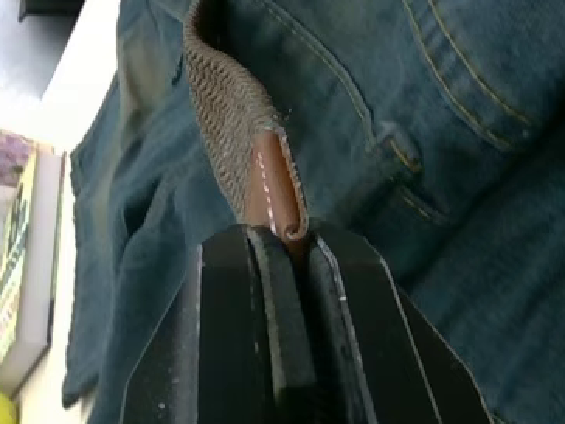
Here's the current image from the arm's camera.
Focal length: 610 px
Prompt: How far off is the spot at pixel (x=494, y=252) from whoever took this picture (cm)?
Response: Roughly 14.0 cm from the viewpoint.

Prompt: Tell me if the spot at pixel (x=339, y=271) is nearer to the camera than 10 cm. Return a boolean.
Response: True

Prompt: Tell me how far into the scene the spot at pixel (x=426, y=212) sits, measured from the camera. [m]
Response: I'd say 0.150 m.

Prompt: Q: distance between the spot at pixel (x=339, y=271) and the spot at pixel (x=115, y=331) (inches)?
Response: They're about 10.9 in apart.

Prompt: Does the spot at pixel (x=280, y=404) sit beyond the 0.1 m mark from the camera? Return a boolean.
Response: False

